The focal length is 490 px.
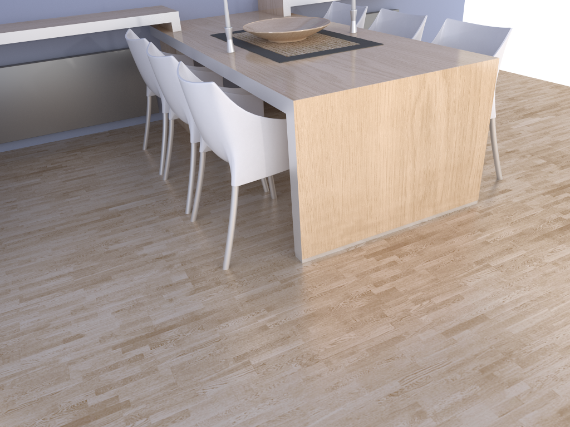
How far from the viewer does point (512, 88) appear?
4.11 meters

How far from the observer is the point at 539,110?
362 centimetres

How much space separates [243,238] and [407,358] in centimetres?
99

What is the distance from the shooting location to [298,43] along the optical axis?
267 centimetres

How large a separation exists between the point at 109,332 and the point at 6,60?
244 centimetres

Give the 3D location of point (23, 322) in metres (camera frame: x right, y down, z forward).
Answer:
(-1.01, 0.42, 1.91)

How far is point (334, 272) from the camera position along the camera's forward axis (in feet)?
6.77

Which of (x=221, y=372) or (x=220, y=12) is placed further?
(x=220, y=12)

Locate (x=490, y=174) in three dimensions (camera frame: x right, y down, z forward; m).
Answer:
(1.15, -0.22, 2.76)

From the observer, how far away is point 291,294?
195 centimetres

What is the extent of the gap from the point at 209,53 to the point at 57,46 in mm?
1481

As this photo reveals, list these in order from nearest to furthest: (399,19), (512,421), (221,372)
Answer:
1. (512,421)
2. (221,372)
3. (399,19)

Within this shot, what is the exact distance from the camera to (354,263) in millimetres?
2107

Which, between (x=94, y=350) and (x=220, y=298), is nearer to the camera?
(x=94, y=350)

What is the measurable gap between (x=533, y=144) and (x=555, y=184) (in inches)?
22.2

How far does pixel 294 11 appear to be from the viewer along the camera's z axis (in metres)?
4.08

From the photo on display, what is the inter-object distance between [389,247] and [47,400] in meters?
1.44

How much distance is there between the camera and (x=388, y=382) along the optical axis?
5.08 ft

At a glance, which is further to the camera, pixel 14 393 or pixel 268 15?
pixel 268 15

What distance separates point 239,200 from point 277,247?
1.70 feet

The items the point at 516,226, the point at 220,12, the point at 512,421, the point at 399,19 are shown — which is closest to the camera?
the point at 512,421

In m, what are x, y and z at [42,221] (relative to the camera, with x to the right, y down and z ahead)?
(-1.28, 0.04, 2.61)

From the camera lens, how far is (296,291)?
197 centimetres
